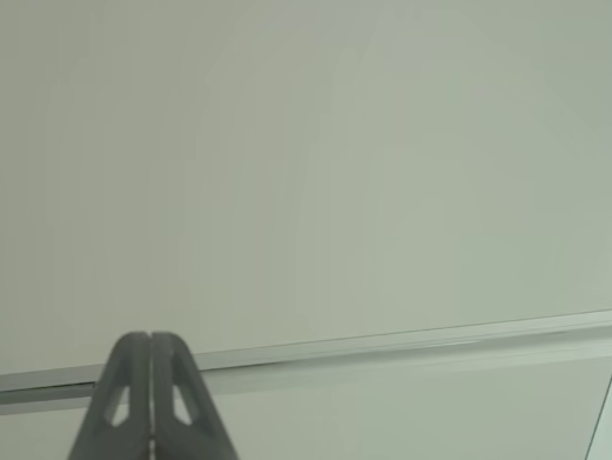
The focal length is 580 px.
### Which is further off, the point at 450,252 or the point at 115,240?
the point at 450,252

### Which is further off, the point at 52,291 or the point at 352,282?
the point at 352,282

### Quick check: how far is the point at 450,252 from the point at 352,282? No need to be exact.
13cm

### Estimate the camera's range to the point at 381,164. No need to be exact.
75cm

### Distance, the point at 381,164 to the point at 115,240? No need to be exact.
33cm

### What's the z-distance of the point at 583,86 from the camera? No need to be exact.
79cm

